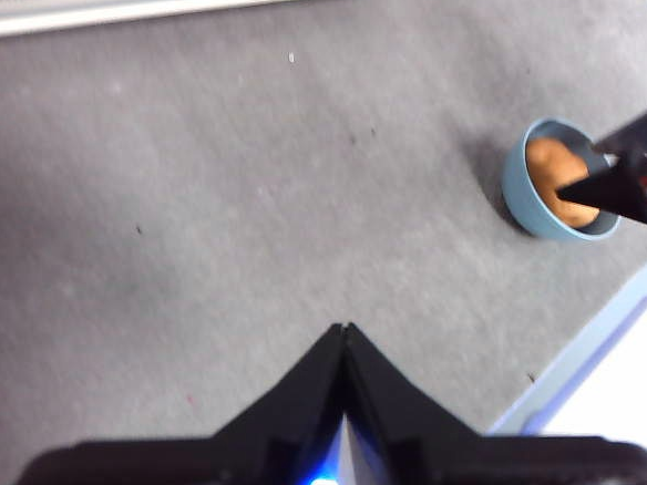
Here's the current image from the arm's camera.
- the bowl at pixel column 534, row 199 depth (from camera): 42.0 centimeters
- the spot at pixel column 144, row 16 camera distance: 38.8 centimeters
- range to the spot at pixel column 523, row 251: 46.9 centimeters
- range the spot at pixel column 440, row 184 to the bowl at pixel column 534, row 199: 8.2 centimeters
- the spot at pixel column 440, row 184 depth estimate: 45.6 centimeters
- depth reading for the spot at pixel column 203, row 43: 40.1 centimeters
